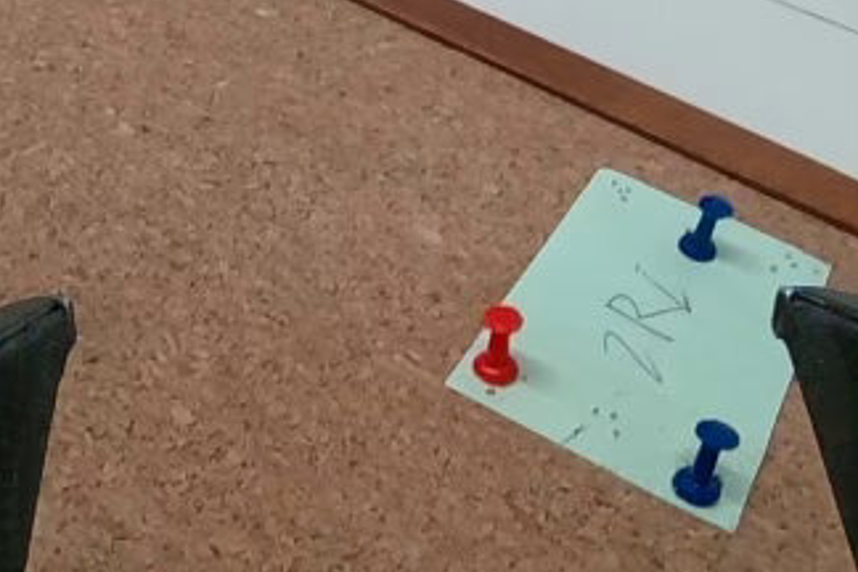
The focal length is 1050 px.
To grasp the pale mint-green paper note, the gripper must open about 4.9 centimeters.
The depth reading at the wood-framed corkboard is 18.3 centimeters.
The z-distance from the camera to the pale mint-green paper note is 18.5 centimeters.
